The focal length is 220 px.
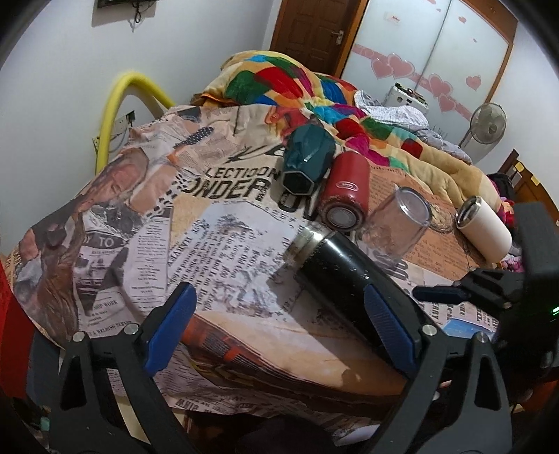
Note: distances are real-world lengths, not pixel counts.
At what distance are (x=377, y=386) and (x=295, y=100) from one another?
2.297ft

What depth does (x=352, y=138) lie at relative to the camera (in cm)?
55.7

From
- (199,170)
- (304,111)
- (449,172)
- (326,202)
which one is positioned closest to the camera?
(326,202)

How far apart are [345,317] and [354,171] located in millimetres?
173

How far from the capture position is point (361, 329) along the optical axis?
0.500ft

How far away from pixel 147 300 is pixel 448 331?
0.37 m

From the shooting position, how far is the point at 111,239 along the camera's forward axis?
24.6 cm

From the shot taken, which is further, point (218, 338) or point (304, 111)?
point (304, 111)

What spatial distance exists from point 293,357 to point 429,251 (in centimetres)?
25.6

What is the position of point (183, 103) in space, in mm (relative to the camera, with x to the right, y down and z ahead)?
(-716, -905, 1291)

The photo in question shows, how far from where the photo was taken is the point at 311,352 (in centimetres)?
17.2

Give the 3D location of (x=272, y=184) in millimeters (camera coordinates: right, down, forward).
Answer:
(-10, -55, 290)

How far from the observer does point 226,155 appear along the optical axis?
1.532 feet

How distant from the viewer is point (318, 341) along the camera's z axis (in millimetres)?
180

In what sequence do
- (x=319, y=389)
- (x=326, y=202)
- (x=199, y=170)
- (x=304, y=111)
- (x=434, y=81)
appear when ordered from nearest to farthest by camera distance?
(x=319, y=389) < (x=326, y=202) < (x=199, y=170) < (x=304, y=111) < (x=434, y=81)

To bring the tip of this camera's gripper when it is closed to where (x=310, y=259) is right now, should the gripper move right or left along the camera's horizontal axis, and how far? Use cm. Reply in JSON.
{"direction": "right", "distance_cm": 2.4}

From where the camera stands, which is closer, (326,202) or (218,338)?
(218,338)

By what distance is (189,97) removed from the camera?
133.9 cm

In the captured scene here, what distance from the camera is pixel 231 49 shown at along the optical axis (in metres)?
1.47

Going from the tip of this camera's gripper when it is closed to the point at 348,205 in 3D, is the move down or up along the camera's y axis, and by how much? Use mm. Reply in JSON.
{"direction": "up", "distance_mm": 56}

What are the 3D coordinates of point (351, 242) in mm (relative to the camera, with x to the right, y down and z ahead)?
(62, 15, 178)

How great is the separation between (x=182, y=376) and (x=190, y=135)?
501 millimetres

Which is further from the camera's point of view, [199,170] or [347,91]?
[347,91]

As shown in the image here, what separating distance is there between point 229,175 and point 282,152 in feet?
0.31

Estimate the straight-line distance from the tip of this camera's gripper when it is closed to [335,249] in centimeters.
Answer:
6.0

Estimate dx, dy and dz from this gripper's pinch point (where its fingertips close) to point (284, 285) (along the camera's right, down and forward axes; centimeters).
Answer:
(0.4, 2.6, 8.0)

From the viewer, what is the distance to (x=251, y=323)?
0.18 m
